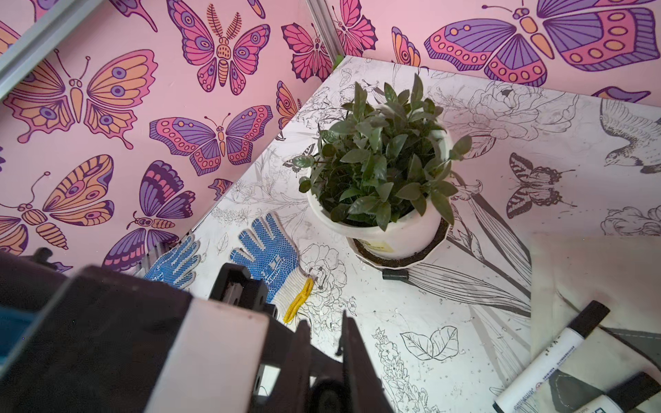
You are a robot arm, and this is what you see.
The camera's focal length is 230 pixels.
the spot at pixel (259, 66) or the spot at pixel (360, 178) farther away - The spot at pixel (259, 66)
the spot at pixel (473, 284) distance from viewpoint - 28.8 centimeters
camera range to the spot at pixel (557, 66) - 34.0 centimeters
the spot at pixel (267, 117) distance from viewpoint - 67.4 centimeters
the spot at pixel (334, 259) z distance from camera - 38.9 centimeters
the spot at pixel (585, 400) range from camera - 20.7 centimeters
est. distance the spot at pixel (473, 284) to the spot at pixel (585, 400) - 11.7 centimeters
